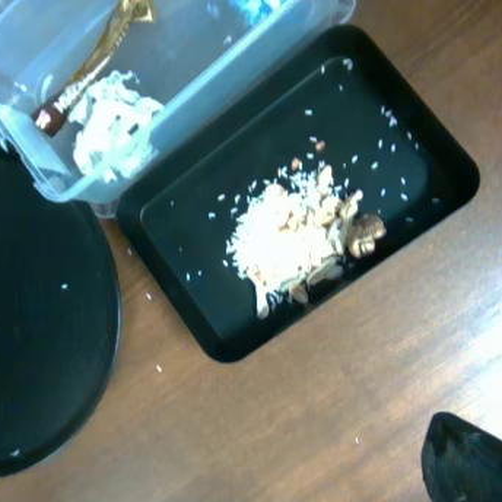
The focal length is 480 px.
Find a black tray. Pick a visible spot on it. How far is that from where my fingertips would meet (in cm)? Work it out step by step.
Where the fingertips would meet: pixel (195, 435), depth ≈ 9.5 cm
Black tray: pixel (260, 133), depth ≈ 44.9 cm
Ahead = object depth - fingertip depth = 44.9 - 9.5 = 35.4 cm
Right of the fingertips ≈ 6.1 cm
Down from the fingertips ≈ -15.6 cm
Total distance = √(ahead² + right² + down²) = √(35.4² + 6.1² + (-15.6)²) = 39.2 cm
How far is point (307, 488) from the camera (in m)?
0.437
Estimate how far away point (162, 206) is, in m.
0.471
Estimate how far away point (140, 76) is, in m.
0.475
